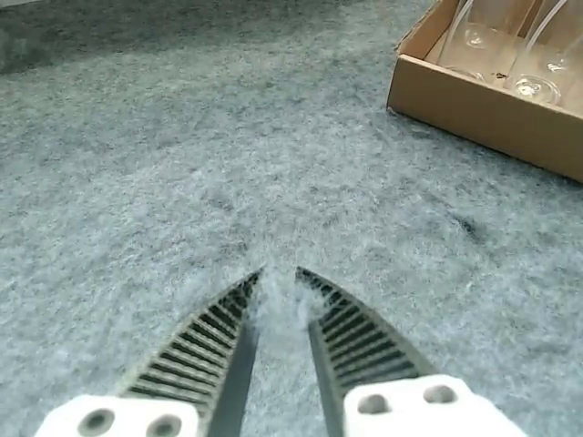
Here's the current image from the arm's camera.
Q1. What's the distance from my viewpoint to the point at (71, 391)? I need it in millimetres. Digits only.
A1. 173

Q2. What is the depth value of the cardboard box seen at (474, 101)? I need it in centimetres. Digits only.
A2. 24.3

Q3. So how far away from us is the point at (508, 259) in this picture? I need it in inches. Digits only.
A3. 8.5

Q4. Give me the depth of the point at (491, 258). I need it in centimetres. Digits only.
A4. 21.6

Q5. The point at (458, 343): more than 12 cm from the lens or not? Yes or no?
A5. Yes.

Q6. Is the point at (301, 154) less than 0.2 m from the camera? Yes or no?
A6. No.

